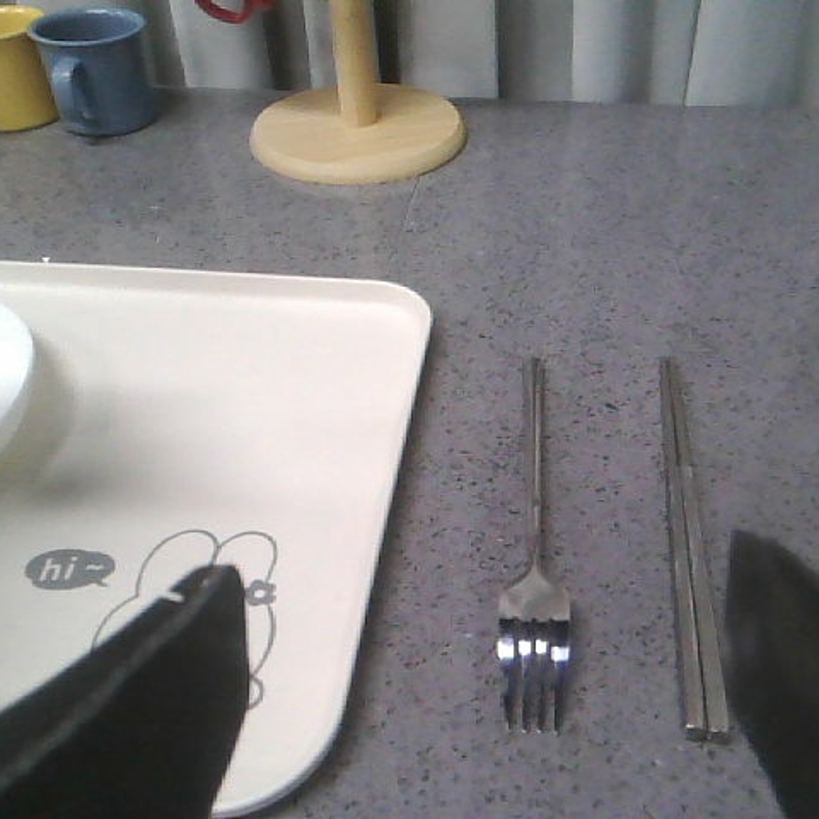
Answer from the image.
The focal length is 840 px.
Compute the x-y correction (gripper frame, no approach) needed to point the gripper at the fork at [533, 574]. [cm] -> 1.6 right, 9.5 down
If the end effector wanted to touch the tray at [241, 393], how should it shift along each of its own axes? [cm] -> 11.1 left, 6.4 down, 25.8 forward
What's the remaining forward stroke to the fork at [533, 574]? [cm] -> 15.8
